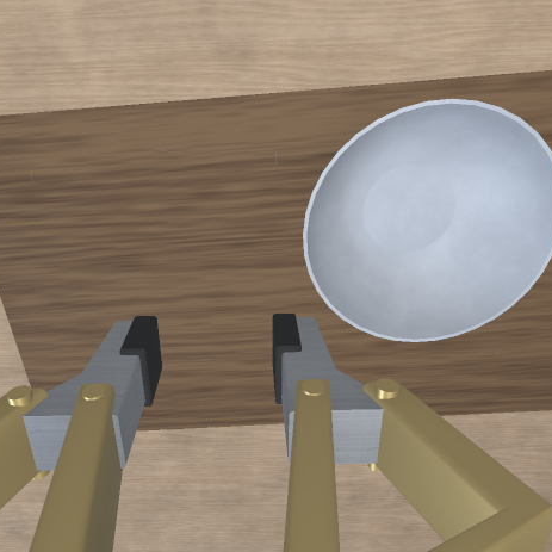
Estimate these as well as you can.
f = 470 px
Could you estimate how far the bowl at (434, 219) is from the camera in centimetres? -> Approx. 41.6 cm
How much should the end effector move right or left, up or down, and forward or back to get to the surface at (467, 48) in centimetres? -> Right: 17.8 cm, then up: 7.9 cm, then forward: 28.7 cm
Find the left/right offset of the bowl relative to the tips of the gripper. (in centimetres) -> Right: 17.3 cm
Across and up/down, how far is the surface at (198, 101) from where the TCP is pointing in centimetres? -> Left: 3.1 cm, then up: 4.0 cm
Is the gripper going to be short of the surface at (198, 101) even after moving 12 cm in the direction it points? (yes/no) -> Yes
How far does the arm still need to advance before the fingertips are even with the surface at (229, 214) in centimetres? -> Approx. 29.3 cm
